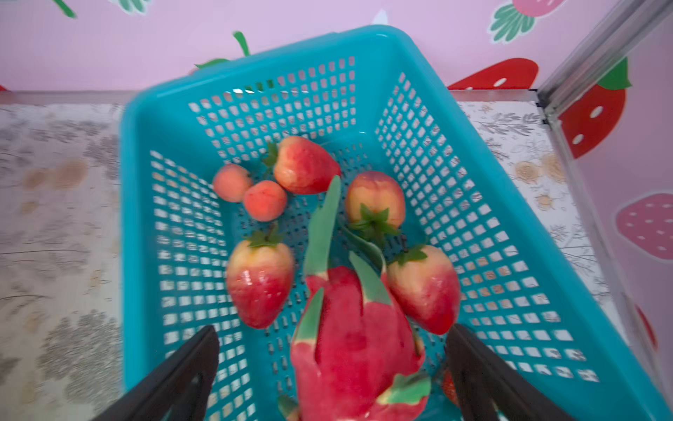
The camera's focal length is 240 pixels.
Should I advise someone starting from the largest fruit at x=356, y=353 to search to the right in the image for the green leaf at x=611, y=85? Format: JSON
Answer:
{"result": "yes"}
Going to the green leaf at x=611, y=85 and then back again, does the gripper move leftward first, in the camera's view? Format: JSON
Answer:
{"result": "no"}
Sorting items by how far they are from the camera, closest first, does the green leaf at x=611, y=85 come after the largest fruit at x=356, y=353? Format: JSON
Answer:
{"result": "yes"}
